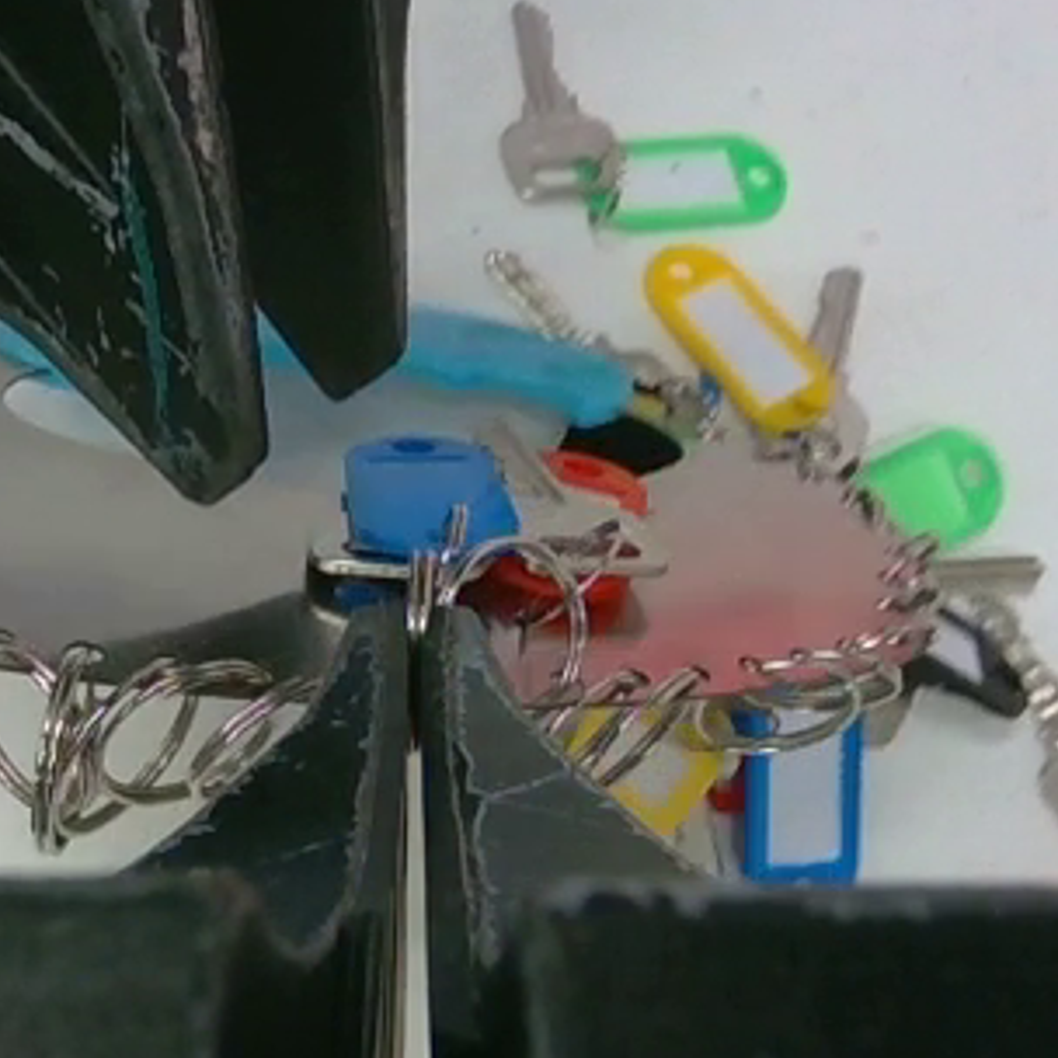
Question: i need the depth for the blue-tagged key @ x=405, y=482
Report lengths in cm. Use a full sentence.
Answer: In camera coordinates, the blue-tagged key @ x=405, y=482 has a depth of 16.5 cm.

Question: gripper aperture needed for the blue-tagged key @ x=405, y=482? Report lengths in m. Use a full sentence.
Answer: A grasp on the blue-tagged key @ x=405, y=482 requires a jaw opening of about 0.020 m.

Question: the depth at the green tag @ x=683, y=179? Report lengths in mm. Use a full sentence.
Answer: The range from the camera to the green tag @ x=683, y=179 is 296 mm.

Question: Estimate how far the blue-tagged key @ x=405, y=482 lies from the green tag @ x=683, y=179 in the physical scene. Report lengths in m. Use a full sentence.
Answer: Going straight from the green tag @ x=683, y=179 to the blue-tagged key @ x=405, y=482 covers 0.157 m.

